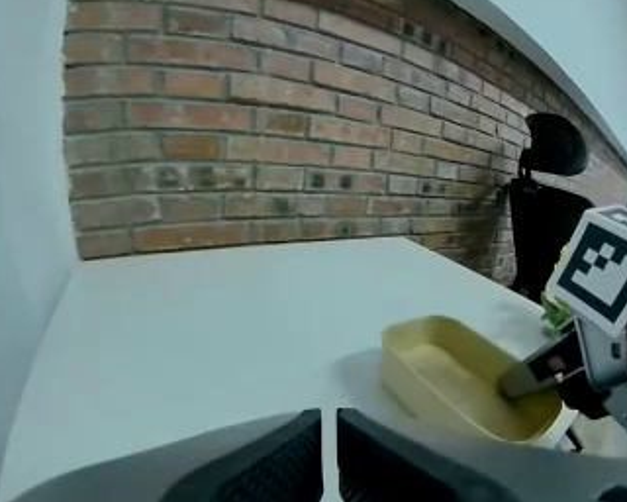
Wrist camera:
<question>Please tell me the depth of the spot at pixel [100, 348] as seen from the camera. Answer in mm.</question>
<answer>about 300 millimeters</answer>
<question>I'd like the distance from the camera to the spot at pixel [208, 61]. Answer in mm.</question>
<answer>about 493 millimeters</answer>
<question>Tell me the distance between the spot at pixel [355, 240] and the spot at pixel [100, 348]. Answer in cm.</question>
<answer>about 61.0 centimeters</answer>
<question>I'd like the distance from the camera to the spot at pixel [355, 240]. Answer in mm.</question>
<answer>about 768 millimeters</answer>
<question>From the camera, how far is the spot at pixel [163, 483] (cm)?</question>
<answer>about 5.4 centimeters</answer>
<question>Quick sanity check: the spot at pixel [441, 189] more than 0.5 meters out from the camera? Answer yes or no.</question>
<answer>yes</answer>
